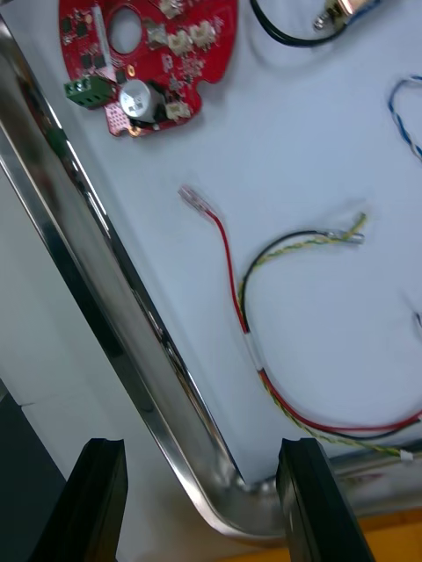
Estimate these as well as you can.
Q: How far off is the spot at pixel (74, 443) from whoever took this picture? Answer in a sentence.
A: The spot at pixel (74, 443) is at a depth of 24.2 centimeters.
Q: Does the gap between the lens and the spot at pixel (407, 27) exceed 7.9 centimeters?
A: yes
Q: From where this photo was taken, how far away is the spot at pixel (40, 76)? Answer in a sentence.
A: The range from the camera to the spot at pixel (40, 76) is 17.6 centimeters.
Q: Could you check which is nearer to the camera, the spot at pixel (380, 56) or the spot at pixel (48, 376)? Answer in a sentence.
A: Looking at the spot at pixel (380, 56) and the spot at pixel (48, 376), the camera sits closer to the spot at pixel (380, 56).
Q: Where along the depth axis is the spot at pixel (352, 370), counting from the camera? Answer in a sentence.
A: Relative to the camera, the spot at pixel (352, 370) sits at a depth of 18.6 centimeters.
